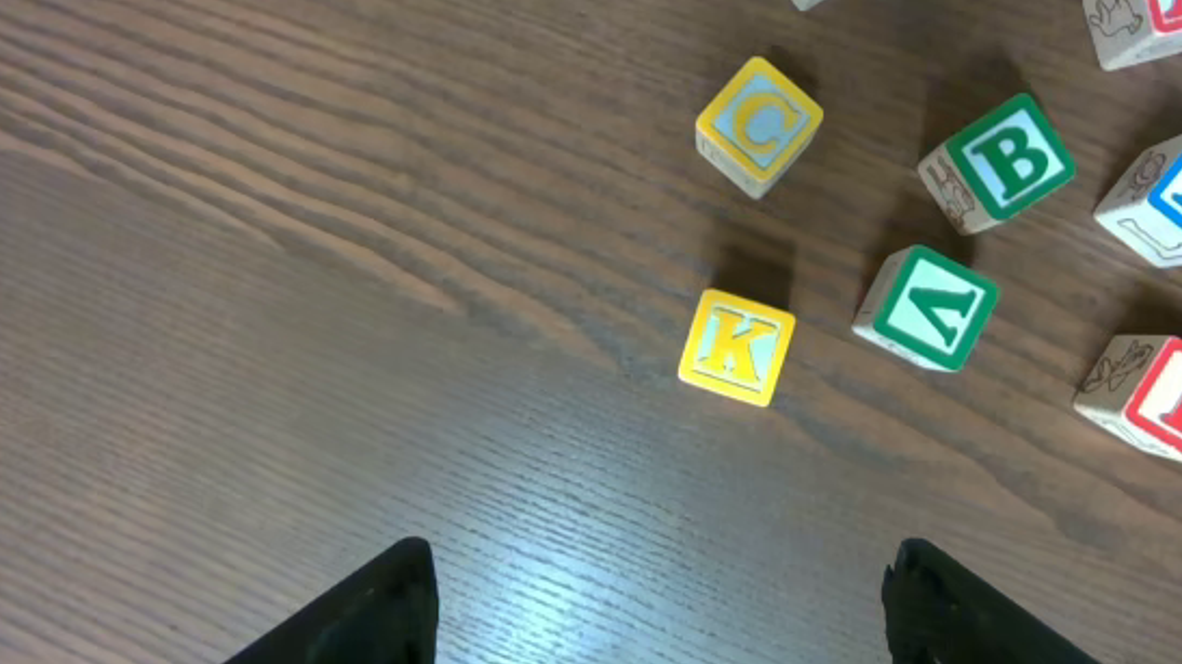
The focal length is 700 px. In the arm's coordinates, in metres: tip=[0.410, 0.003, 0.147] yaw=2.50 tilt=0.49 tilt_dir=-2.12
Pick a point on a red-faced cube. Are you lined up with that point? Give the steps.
Red-faced cube: at (1165, 396)
Spot straight below the gripper: (674, 440)
Gap right in the image ≈ 0.148 m
Gap up in the image ≈ 0.019 m
Image right, in the arm's axes = (cos(yaw), sin(yaw)) = (cos(2.50), sin(2.50)) = (-0.801, 0.598)
Image up, in the arm's axes = (-sin(yaw), cos(yaw)) = (-0.598, -0.801)
Move = gap right × image right + gap up × image up = 0.148 × (-0.801, 0.598) + 0.019 × (-0.598, -0.801) = (-0.130, 0.073) m
New position = tip + move = (0.410, 0.003) + (-0.130, 0.073) = (0.280, 0.076) m
Distance to move = √((-0.130)² + 0.073²) = 0.149 m
Lined up (within 0.02 m)? 0.149 ≥ 0.02, so no
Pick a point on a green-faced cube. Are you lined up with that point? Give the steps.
Green-faced cube: at (999, 167)
Spot straight below the gripper: (674, 440)
Gap right in the image ≈ 0.099 m
Gap up in the image ≈ 0.088 m
Image right, in the arm's axes = (cos(yaw), sin(yaw)) = (cos(2.50), sin(2.50)) = (-0.801, 0.598)
Image up, in the arm's axes = (-sin(yaw), cos(yaw)) = (-0.598, -0.801)
Move = gap right × image right + gap up × image up = 0.099 × (-0.801, 0.598) + 0.088 × (-0.598, -0.801) = (-0.132, -0.011) m
New position = tip + move = (0.410, 0.003) + (-0.132, -0.011) = (0.278, -0.008) m
Distance to move = √((-0.132)² + (-0.011)²) = 0.132 m
Lined up (within 0.02 m)? 0.132 ≥ 0.02, so no
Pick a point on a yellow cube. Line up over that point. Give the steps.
Yellow cube: at (759, 124)
Spot straight below the gripper: (674, 440)
Gap right in the image ≈ 0.026 m
Gap up in the image ≈ 0.102 m
Image right, in the arm's axes = (cos(yaw), sin(yaw)) = (cos(2.50), sin(2.50)) = (-0.801, 0.598)
Image up, in the arm's axes = (-sin(yaw), cos(yaw)) = (-0.598, -0.801)
Move = gap right × image right + gap up × image up = 0.026 × (-0.801, 0.598) + 0.102 × (-0.598, -0.801) = (-0.082, -0.066) m
New position = tip + move = (0.410, 0.003) + (-0.082, -0.066) = (0.328, -0.063) m
Distance to move = √((-0.082)² + (-0.066)²) = 0.105 m
Already lined up (within 0.02 m)? 0.105 ≥ 0.02, so no
